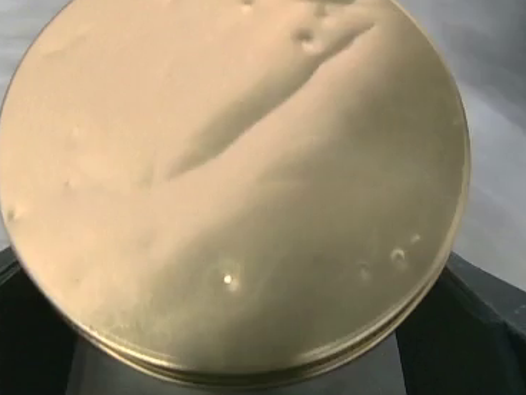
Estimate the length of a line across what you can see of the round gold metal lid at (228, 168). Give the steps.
True span: about 8.0 cm
Edges: (73, 323), (394, 3)
Span in the image = sqrt((394 - 73)^2 + (323 - 3)^2) = 453 px
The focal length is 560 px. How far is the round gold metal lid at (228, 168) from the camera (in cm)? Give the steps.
Depth = focal length * true span / span in the image = 560 * 8.0 / 453 = 9.9 cm
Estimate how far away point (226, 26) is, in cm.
10.3
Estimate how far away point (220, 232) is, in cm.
8.6
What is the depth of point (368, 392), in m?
0.149
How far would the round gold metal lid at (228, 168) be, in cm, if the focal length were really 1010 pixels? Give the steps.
Depth = focal length * true span / span in the image = 1010 * 8.0 / 453 = 17.8 cm
